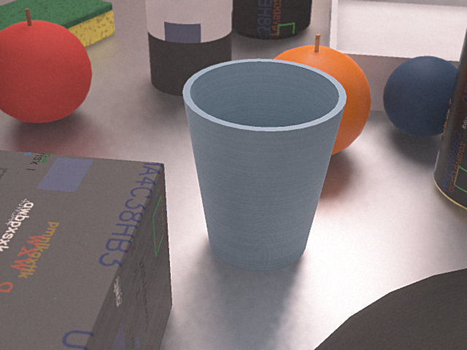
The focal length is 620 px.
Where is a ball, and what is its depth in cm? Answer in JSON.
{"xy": [419, 95], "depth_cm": 36.3}
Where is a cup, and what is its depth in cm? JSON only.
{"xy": [261, 163], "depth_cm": 24.5}
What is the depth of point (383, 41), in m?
0.52
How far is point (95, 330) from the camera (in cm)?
16.1
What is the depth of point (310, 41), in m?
0.53
